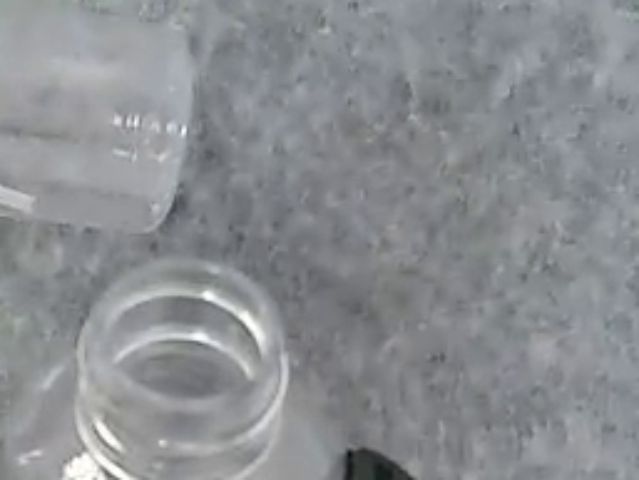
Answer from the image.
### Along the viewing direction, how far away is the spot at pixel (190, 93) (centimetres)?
~25.1 cm

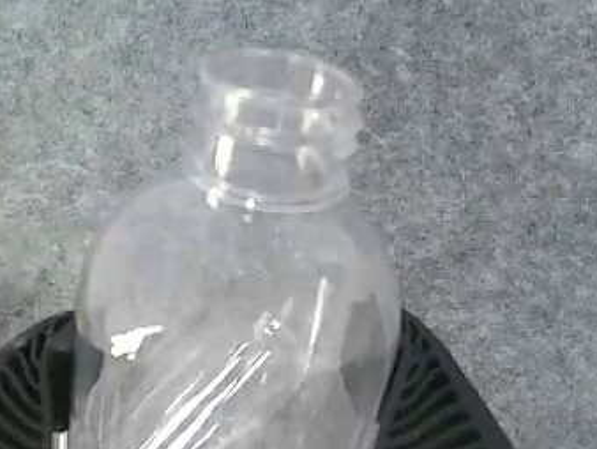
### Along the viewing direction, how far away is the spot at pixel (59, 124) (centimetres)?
~31.4 cm

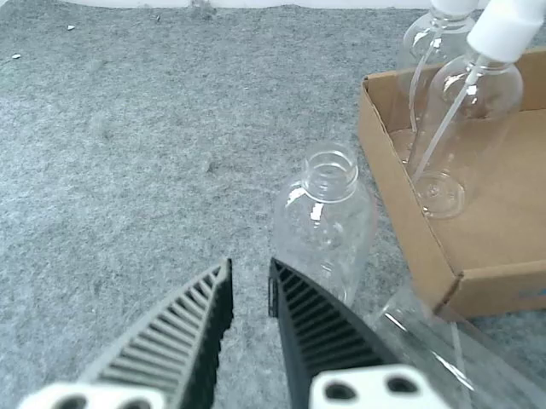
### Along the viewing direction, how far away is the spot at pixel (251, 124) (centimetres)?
~30.8 cm

